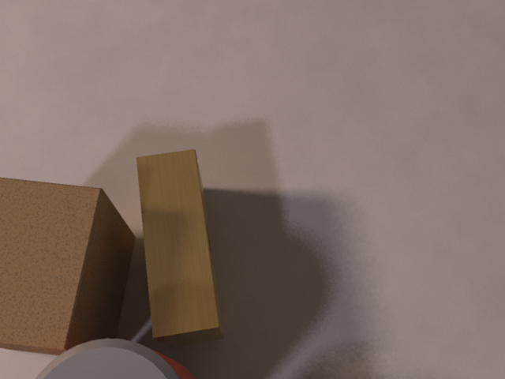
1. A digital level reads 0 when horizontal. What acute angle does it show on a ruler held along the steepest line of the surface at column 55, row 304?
~0 degrees
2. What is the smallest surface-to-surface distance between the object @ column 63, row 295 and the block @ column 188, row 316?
~1.5 centimeters
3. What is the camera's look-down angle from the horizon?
~69 degrees
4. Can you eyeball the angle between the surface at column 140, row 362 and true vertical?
~90 degrees
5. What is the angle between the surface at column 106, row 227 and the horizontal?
~90 degrees
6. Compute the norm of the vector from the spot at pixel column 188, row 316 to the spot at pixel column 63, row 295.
~6.4 centimeters
